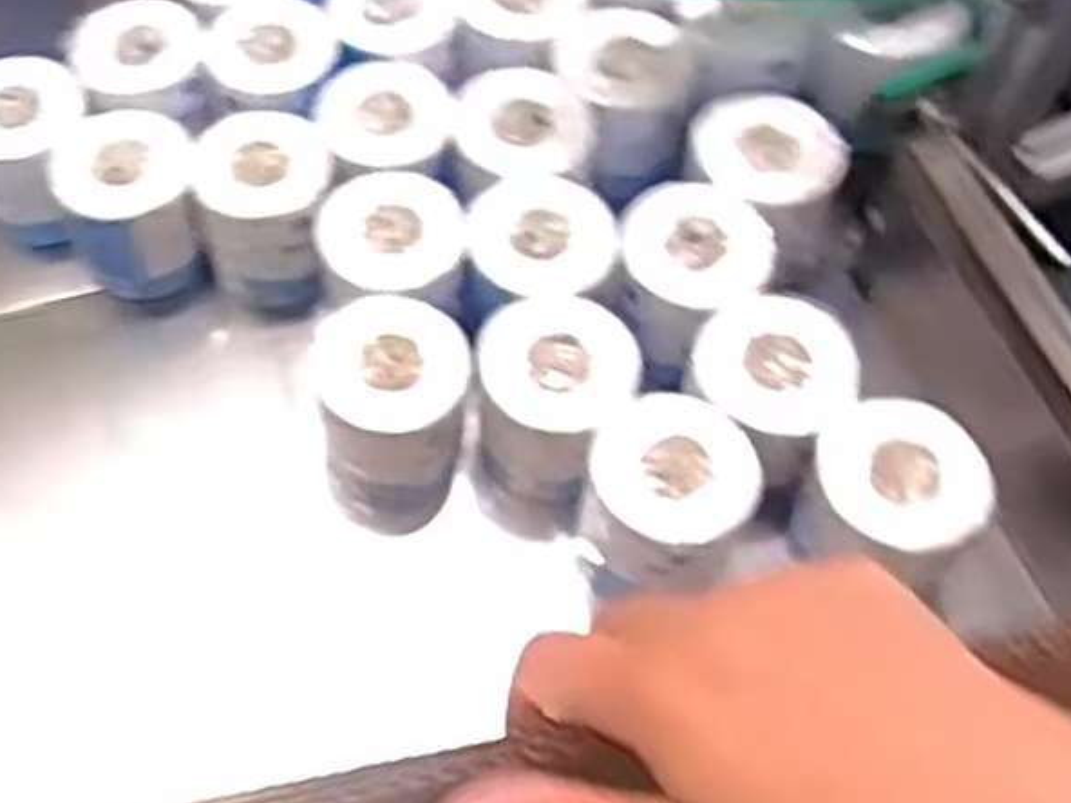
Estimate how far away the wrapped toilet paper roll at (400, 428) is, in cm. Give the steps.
Opposite edges: (390, 294), (390, 534)
Real size ≈ 16.2 cm
Size in the image = 534 - 294 = 240 px
Focal length ≈ 1370 px
Depth = focal length * real size / size in the image = 1370 * 16.2 / 240 = 92.5 cm
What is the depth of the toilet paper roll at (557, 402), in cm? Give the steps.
Opposite edges: (548, 295), (548, 538)
Real size ≈ 16.2 cm
Size in the image = 538 - 295 = 243 px
Depth = focal length * real size / size in the image = 1370 * 16.2 / 243 = 91.3 cm
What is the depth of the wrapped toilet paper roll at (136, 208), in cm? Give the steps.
Opposite edges: (133, 109), (134, 304)
Real size ≈ 14.2 cm
Size in the image = sqrt((134 - 133)^2 + (304 - 109)^2) = 195 px
Depth = focal length * real size / size in the image = 1370 * 14.2 / 195 = 99.8 cm
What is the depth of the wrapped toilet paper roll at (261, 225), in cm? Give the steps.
Opposite edges: (261, 110), (261, 312)
Real size ≈ 14.7 cm
Size in the image = 312 - 110 = 202 px
Depth = focal length * real size / size in the image = 1370 * 14.7 / 202 = 99.7 cm
